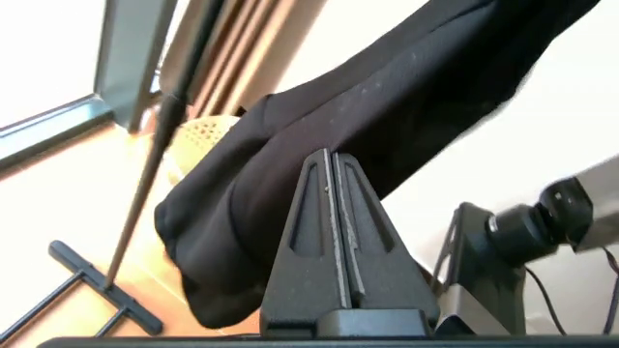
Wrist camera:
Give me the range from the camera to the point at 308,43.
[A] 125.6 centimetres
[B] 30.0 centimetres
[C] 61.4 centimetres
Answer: [A] 125.6 centimetres
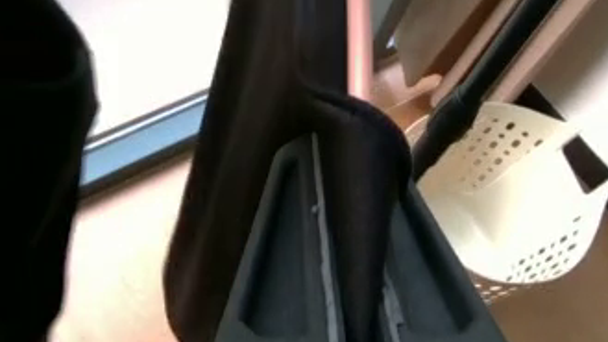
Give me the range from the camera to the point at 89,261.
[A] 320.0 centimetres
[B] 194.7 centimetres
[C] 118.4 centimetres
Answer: [C] 118.4 centimetres
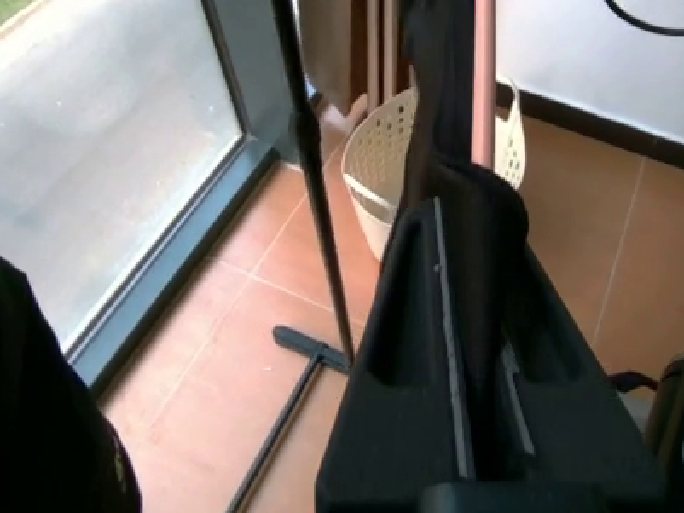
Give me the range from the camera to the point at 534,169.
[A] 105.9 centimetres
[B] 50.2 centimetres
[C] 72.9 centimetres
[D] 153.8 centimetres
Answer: [D] 153.8 centimetres
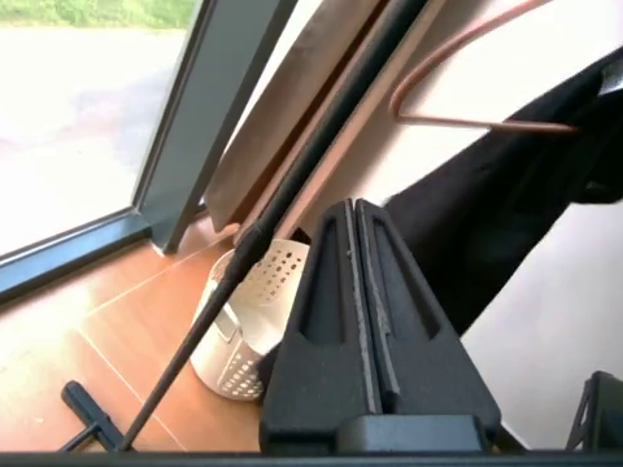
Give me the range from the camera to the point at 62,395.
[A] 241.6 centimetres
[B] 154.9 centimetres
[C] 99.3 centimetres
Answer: [C] 99.3 centimetres
